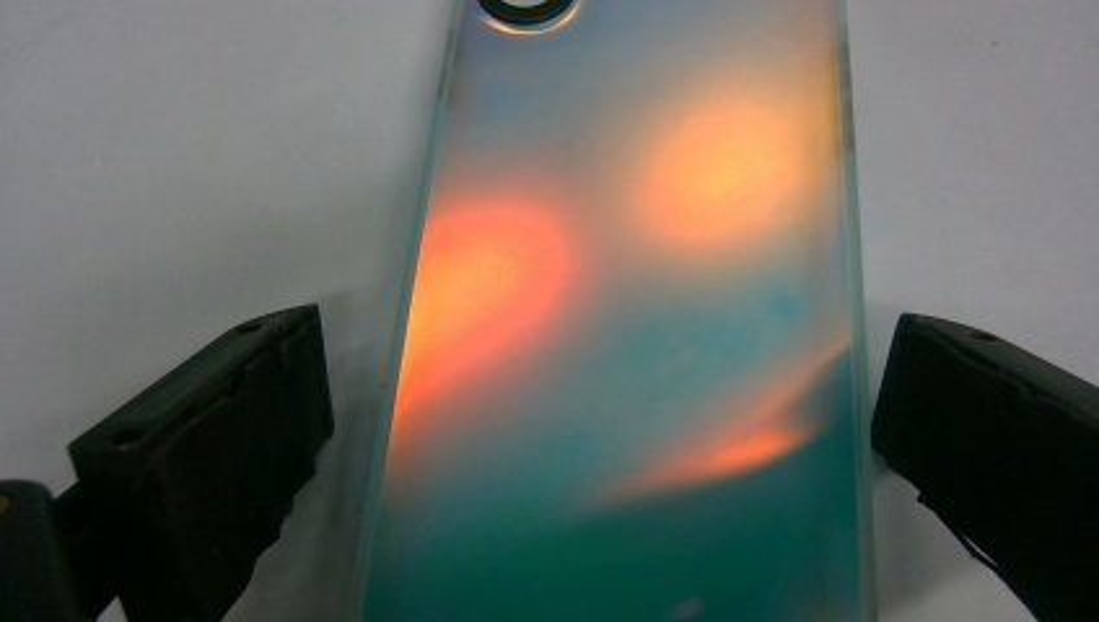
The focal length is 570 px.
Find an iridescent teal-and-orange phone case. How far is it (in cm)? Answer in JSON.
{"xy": [623, 340], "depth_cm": 8.6}
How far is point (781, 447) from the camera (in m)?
0.08
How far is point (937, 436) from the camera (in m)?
0.07
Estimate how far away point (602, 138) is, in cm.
10.7
